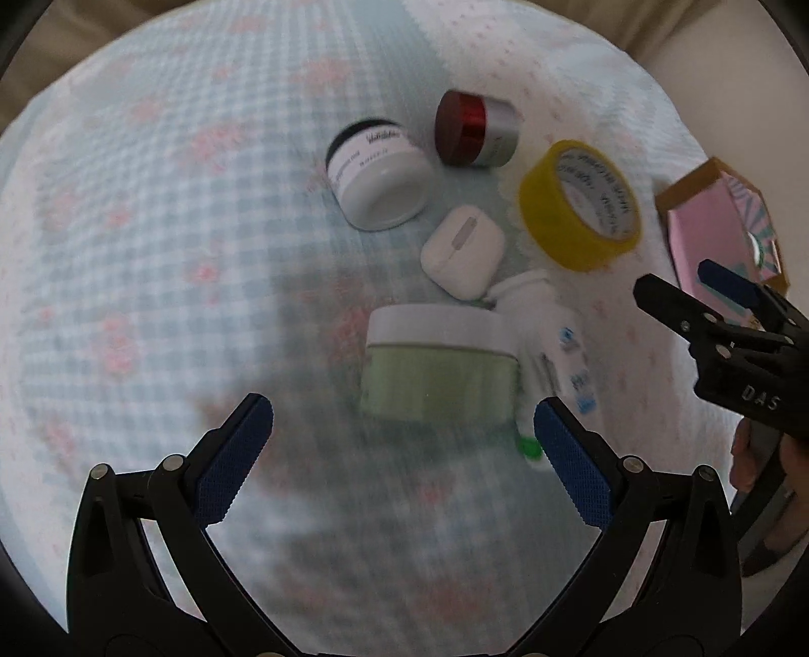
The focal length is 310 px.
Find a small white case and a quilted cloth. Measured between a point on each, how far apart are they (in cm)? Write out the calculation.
Small white case: at (461, 256), depth ≈ 16.2 cm
Quilted cloth: at (183, 263), depth ≈ 13.8 cm
Gap in the image plane ≈ 15.2 cm
Depth gap = 16.2 - 13.8 = 2.4 cm
Distance = √(gap in the image plane² + depth gap²) = √(15.2² + 2.4²) = 15.4 cm
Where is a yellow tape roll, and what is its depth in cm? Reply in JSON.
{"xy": [599, 222], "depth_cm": 20.9}
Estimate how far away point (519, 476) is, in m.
0.152
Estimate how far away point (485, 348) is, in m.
0.117
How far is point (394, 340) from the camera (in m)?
0.116
